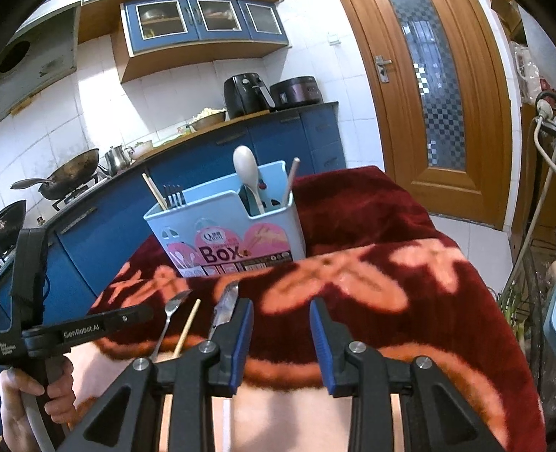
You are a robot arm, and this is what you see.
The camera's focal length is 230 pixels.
Checking the point at 341,347 against the point at 341,275, the one with less depth is the point at 341,347.
The depth of the point at 164,127 exceeds that of the point at 229,187 by 81.2 cm.
In camera coordinates, the point at 459,261 has a depth of 17.7 cm.
The range from the camera to the point at 287,133 is 109.6 cm.
The distance between the lens and the point at 102,196 is 55.7 cm.
Straight-line distance, the point at 164,127 to the point at 287,133: 69.9 cm.
